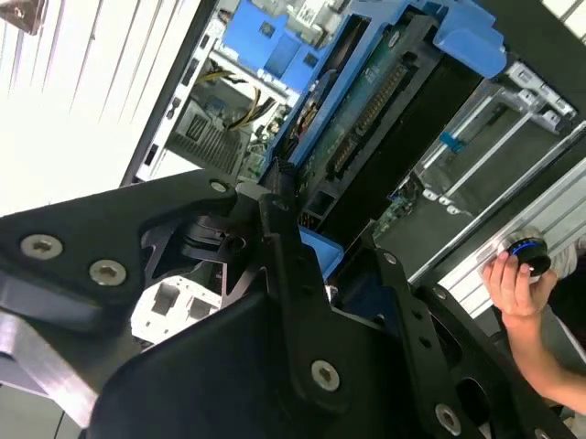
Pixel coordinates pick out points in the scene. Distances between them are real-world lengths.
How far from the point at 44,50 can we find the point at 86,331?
54.7 cm

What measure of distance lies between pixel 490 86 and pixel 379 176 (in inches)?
11.84

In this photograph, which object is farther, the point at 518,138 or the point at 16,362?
the point at 518,138

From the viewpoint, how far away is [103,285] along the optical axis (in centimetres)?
6.4

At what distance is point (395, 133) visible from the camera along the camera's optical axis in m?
0.111

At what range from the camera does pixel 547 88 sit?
308 millimetres

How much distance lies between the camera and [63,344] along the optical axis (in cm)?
6.2

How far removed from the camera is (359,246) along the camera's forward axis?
133 mm

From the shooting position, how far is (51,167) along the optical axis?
22.02 inches

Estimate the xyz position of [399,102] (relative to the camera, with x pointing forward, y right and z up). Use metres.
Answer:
(0.107, 0.032, 0.034)

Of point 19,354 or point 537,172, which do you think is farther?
point 537,172

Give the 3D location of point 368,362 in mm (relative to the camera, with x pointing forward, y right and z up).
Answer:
(79, 17, -32)

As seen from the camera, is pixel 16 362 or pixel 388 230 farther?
pixel 388 230

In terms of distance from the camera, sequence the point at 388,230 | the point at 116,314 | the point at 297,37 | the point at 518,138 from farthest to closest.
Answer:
the point at 388,230 > the point at 518,138 > the point at 297,37 > the point at 116,314

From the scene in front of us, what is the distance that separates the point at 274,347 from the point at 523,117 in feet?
1.207

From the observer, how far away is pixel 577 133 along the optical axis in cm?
32.9

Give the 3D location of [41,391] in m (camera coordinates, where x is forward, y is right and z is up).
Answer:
(0.068, -0.047, -0.033)

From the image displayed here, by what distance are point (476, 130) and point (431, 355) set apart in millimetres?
490

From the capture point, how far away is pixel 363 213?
126 millimetres

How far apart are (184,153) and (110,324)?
331mm

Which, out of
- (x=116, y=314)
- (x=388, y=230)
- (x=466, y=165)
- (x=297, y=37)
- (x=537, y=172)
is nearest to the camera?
(x=116, y=314)

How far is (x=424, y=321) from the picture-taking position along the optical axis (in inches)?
3.66
